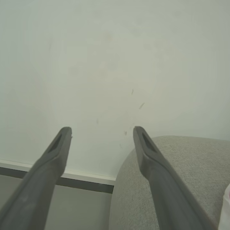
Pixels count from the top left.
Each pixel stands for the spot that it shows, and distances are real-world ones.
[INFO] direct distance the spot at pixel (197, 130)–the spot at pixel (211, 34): 24.6 cm.
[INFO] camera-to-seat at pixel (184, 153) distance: 24.9 cm.
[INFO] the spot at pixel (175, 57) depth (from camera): 40.0 cm.
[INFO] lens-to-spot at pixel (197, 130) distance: 45.8 cm.
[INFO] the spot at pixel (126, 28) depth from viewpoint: 38.5 cm.
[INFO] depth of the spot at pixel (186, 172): 20.6 cm.
